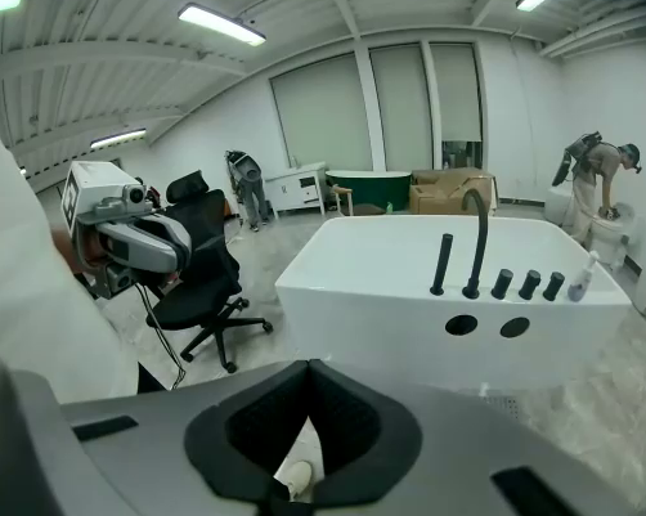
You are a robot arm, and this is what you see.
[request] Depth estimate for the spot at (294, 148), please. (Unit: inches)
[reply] 129.7
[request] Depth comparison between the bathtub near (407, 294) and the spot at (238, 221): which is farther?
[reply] spot at (238, 221)
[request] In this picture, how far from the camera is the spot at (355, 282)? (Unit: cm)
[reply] 67.6
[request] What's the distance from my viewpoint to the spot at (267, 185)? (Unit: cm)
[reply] 324.9
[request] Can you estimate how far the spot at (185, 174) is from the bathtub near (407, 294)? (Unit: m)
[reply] 5.267
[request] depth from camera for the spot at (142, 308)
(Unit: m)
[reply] 1.723
